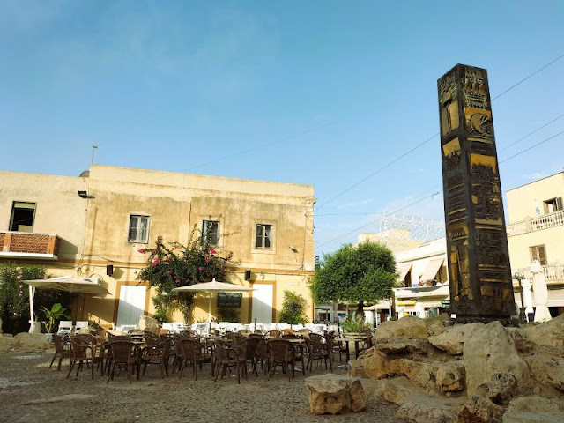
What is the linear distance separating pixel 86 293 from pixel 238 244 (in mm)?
7077

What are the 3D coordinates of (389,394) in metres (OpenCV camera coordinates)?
(1.58, 2.70, 6.57)

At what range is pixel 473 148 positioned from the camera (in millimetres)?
8586

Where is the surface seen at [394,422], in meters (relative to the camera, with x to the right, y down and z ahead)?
(1.38, 2.60, 5.46)

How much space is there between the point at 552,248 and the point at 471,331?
19787mm

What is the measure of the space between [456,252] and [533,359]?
2931 millimetres

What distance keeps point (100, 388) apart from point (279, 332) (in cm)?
598

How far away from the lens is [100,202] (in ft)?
67.5

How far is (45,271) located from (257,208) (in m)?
9.92

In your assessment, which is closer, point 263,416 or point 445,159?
point 263,416

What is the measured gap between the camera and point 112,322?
19266 mm

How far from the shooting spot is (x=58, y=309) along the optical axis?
57.7 ft

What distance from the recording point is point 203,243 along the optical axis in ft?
68.7

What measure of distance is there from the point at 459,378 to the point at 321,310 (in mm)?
39066

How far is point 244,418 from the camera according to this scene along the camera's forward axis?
5.85 metres

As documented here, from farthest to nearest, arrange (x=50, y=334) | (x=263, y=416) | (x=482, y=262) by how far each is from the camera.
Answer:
(x=50, y=334) > (x=482, y=262) > (x=263, y=416)

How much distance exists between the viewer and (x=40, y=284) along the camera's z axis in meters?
16.0

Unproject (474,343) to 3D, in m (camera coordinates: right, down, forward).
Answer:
(2.49, 1.71, 5.75)

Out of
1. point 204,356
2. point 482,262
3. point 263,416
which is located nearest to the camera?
point 263,416

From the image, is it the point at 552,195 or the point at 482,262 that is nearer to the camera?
the point at 482,262

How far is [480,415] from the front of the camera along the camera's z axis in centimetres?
455

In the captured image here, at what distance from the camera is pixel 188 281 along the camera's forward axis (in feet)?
65.3
